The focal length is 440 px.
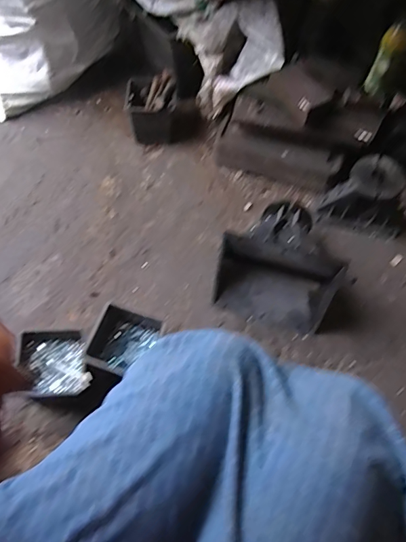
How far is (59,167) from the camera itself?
46.44 inches

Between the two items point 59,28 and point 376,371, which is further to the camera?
point 59,28

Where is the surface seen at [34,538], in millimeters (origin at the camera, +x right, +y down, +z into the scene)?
(-155, 246, 407)

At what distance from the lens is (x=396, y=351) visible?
970 mm

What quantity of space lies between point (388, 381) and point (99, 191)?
2.692ft

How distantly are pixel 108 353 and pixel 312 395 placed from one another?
547 millimetres

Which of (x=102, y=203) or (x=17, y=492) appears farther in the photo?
(x=102, y=203)

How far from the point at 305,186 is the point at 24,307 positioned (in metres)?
0.749

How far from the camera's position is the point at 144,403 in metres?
0.456

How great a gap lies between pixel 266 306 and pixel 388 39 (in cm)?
67.6

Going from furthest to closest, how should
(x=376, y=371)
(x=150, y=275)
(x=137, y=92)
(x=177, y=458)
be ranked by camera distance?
(x=137, y=92) > (x=150, y=275) > (x=376, y=371) > (x=177, y=458)

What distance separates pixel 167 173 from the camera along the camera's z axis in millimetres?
1199

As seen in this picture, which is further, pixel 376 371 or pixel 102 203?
pixel 102 203

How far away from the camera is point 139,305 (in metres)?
1.017

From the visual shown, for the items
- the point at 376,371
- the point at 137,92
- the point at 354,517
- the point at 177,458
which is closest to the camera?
the point at 354,517

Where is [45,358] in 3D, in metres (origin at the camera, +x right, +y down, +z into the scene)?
(-0.312, 0.172, 0.866)

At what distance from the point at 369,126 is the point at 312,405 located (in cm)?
86.6

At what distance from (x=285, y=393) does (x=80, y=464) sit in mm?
216

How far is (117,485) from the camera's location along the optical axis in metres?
0.418

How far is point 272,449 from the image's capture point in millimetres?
424

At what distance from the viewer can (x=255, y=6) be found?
3.721 ft

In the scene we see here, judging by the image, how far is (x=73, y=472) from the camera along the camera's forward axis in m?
0.434

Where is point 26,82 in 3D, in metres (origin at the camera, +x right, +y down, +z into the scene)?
(-0.494, -0.528, 1.210)
